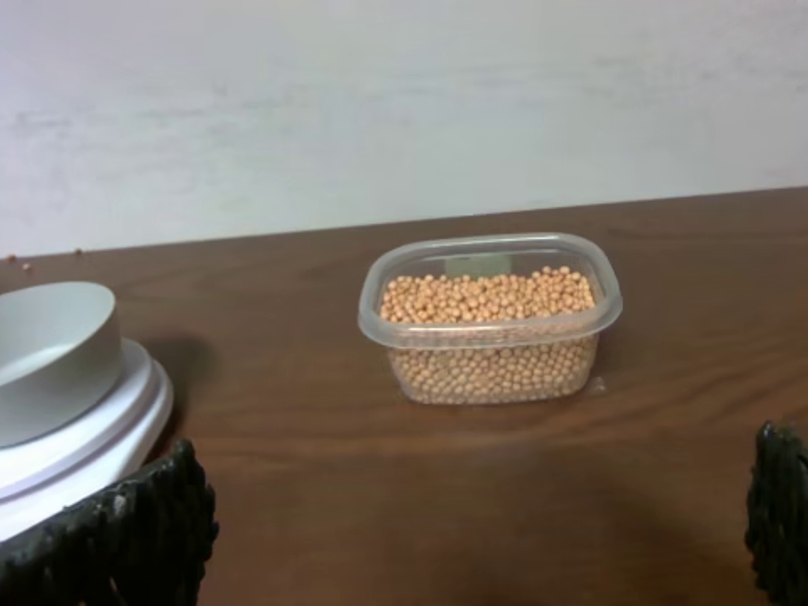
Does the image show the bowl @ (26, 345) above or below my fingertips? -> above
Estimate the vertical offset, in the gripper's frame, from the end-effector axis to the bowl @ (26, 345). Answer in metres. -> 0.105 m down
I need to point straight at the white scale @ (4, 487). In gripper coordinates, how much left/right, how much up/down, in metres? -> 0.242 m left / 0.135 m down
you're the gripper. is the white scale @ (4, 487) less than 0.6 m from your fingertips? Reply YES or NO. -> YES
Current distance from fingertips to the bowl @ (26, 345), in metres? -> 0.394 m
